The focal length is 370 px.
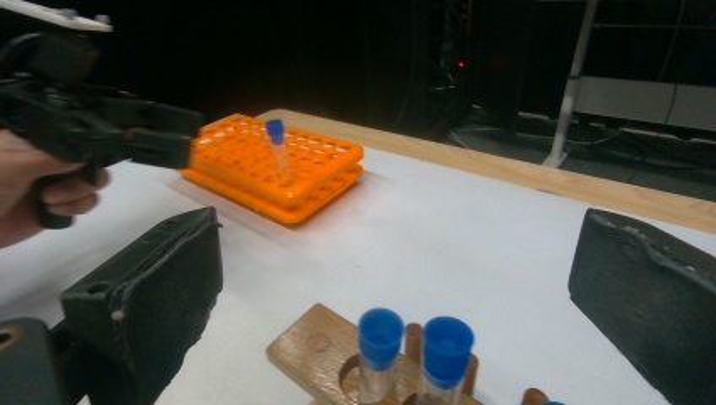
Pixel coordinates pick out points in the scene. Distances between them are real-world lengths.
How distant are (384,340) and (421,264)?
0.661 ft

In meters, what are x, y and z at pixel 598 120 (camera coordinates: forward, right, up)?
(1.888, 1.251, 0.421)

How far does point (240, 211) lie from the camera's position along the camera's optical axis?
1.365 ft

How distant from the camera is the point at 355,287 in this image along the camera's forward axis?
12.10 inches

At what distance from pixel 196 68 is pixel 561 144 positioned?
58.75 inches

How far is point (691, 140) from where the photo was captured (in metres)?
1.715

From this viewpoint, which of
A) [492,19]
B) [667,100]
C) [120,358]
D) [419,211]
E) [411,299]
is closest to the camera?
[120,358]

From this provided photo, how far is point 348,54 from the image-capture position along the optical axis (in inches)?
64.88

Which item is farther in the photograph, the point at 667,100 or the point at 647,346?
the point at 667,100

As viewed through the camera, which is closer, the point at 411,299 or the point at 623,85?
the point at 411,299

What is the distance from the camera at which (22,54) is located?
0.237 m

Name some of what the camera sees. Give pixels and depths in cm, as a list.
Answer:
- orange rack (306,169): 39.1 cm

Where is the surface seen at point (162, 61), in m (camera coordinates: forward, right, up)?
(1.145, -0.610, 0.441)

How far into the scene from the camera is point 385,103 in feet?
5.519

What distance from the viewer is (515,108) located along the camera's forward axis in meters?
1.605

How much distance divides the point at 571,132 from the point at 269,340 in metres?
2.039

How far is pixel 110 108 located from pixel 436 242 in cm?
29.9

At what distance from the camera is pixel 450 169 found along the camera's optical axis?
1.506ft
